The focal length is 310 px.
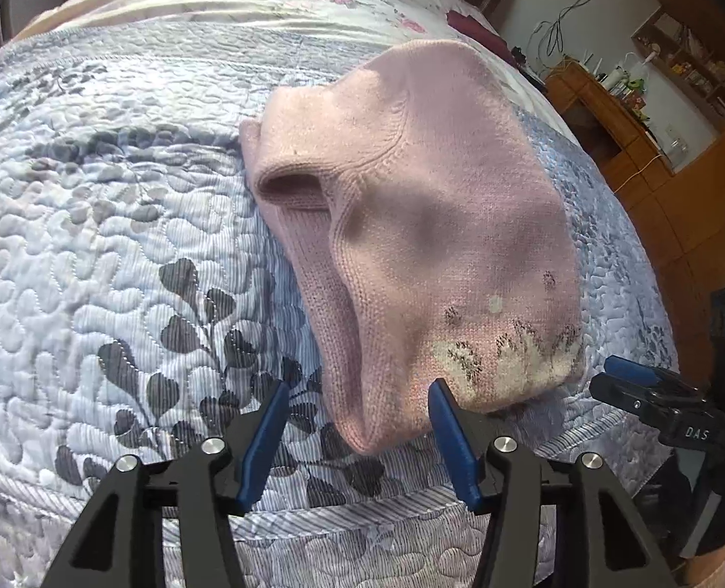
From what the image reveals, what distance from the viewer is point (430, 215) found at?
180mm

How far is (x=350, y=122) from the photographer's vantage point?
0.20 m

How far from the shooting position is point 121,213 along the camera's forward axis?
15.9 cm

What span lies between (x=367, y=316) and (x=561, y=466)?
0.329 ft

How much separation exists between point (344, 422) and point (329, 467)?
41 mm

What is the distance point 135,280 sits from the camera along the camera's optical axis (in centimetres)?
14.8

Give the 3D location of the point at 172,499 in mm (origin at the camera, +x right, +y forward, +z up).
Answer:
(-50, 57, -53)

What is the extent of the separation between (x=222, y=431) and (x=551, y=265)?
0.778 feet

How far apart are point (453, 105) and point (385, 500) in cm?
27.0

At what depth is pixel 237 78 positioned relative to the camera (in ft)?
0.95

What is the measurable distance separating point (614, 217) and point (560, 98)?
5.543 ft

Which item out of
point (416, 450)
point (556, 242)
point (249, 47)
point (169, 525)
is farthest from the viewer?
point (249, 47)

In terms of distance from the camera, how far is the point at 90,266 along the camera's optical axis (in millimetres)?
137

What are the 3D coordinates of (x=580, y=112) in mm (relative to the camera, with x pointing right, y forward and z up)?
(1415, 1386, 1194)

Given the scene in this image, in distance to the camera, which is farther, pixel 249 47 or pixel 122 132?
pixel 249 47

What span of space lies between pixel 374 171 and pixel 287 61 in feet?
1.09

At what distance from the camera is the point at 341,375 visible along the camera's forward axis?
137 millimetres

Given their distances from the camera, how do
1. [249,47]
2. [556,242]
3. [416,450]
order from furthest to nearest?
1. [249,47]
2. [556,242]
3. [416,450]

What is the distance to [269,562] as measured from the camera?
0.373ft

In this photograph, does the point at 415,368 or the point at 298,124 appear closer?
the point at 415,368

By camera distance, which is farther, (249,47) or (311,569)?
(249,47)

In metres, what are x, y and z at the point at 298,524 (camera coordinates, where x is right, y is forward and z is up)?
(-0.034, 0.131, -0.123)

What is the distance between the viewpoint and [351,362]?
0.456ft
